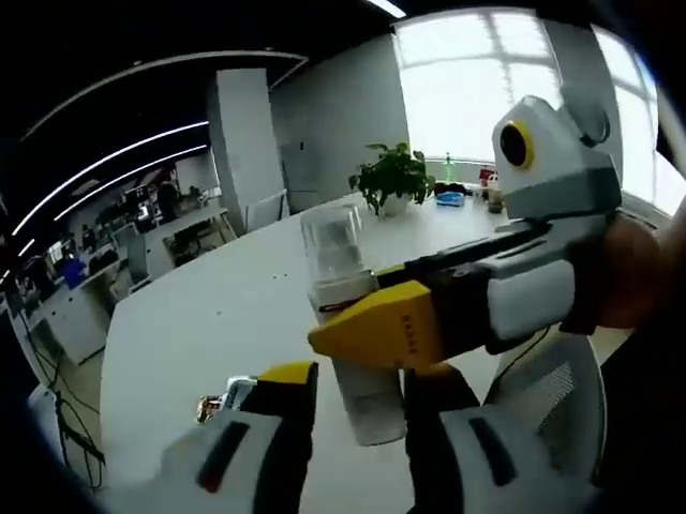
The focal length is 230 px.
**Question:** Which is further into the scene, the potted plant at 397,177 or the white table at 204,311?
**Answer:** The potted plant

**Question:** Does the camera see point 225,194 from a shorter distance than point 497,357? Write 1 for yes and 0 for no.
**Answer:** 0

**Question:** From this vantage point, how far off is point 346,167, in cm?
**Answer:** 293 cm

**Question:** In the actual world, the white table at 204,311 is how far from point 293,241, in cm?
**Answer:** 48 cm

